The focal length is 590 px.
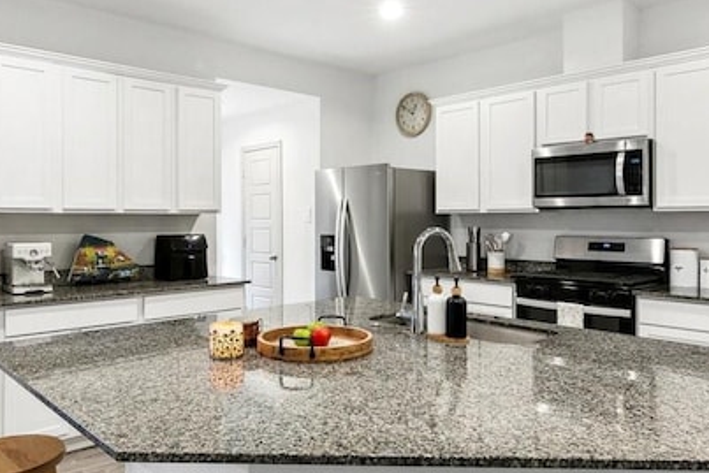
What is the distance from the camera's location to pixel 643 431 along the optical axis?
120cm

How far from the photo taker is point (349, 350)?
1.75m

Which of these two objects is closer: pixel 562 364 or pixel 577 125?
pixel 562 364

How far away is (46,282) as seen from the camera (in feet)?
11.8

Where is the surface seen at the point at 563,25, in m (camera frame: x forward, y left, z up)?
(4.20, -1.49, 1.51)

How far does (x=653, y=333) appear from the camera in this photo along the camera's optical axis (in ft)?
11.2

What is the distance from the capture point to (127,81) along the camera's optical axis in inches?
147

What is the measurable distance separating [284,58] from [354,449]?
4.48m

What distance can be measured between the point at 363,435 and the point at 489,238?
3.85 meters

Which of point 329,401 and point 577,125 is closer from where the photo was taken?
point 329,401

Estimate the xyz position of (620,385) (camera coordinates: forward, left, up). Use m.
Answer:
(1.52, -0.66, -0.37)

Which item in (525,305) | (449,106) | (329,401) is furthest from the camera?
(449,106)

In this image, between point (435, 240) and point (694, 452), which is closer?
point (694, 452)

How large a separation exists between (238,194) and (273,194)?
76cm

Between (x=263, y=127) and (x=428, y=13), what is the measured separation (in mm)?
2574

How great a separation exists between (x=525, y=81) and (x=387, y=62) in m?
1.41

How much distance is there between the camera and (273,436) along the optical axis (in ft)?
3.79

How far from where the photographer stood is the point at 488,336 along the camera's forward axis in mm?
2290

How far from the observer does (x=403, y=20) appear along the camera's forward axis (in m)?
4.23

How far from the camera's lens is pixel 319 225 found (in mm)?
5170

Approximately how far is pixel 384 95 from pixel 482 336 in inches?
154

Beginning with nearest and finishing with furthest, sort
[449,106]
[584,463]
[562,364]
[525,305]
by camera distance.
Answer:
1. [584,463]
2. [562,364]
3. [525,305]
4. [449,106]

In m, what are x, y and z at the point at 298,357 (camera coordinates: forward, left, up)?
(1.73, 0.17, -0.36)
